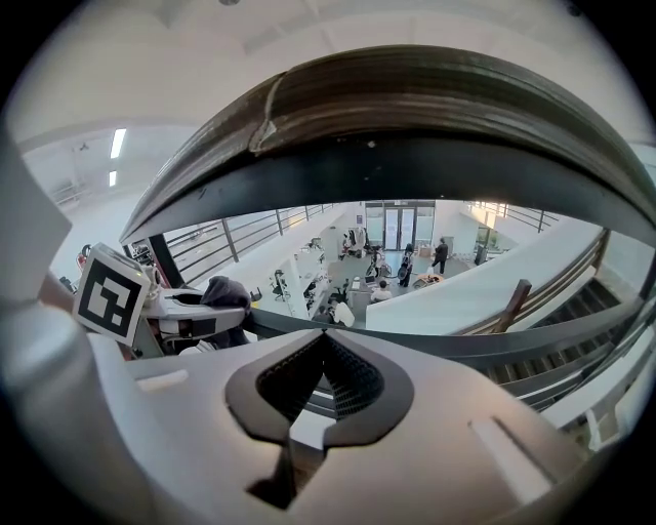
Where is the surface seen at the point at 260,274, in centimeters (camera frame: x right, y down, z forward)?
(-94.8, 20.9, 200.3)

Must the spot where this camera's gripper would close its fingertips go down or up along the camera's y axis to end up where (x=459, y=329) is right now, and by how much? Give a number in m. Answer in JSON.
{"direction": "down", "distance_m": 0.846}

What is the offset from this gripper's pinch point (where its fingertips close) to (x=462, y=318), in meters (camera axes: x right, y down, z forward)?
(1.598, 0.661, 1.344)

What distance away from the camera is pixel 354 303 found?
13.464 feet

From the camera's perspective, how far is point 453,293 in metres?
1.378

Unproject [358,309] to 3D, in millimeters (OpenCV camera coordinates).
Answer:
(769, 1376, 4086)

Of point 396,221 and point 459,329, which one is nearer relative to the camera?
point 459,329

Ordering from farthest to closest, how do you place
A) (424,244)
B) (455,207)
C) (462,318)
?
(424,244), (455,207), (462,318)

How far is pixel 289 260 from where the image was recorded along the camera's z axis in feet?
9.410

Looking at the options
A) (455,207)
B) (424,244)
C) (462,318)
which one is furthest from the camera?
(424,244)

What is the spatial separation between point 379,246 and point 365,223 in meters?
1.312

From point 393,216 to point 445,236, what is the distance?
2522 millimetres

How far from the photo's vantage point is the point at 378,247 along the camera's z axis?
6.958m

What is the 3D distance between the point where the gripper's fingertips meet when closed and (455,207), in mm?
7647

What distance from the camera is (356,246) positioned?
689.5 centimetres

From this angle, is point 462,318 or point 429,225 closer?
point 462,318

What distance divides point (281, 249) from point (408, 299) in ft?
6.477

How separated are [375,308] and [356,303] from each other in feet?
7.940

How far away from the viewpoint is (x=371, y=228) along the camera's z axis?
6.787 metres

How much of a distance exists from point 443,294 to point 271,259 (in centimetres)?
226.3

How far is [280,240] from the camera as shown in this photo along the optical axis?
102.94 inches

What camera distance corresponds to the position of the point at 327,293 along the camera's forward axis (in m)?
4.995

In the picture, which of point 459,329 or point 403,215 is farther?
point 403,215

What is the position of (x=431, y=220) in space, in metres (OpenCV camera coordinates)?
(4.395, -1.661, 5.946)

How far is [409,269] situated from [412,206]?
3100 millimetres

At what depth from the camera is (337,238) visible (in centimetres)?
708.7
